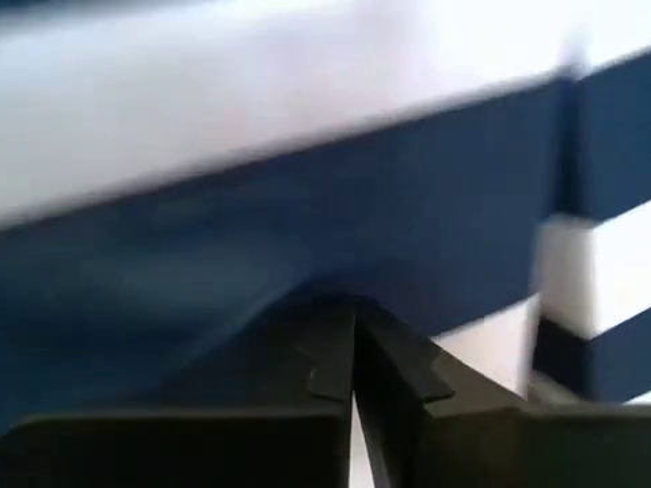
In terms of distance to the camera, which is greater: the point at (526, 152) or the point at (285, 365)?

The point at (526, 152).

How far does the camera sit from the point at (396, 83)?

8.9 cm.

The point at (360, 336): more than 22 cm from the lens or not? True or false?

False.

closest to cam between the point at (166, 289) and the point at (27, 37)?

The point at (27, 37).

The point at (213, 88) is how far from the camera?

7.9 cm.

